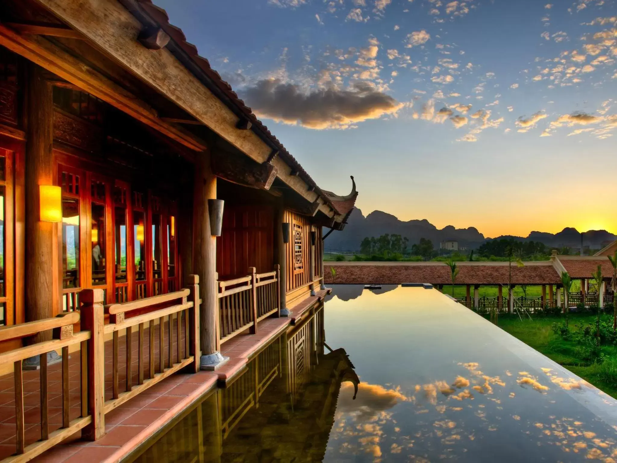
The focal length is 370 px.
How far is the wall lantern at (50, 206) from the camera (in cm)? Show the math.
Edge pixels: (50, 185), (51, 222)
Physical size ≈ 36.8 cm
Apparent size = √((51 - 50)² + (222 - 185)²) = 37 px
Distance from the camera = focal length × physical size / apparent size = 370 × 36.8 / 37 = 368.0 cm
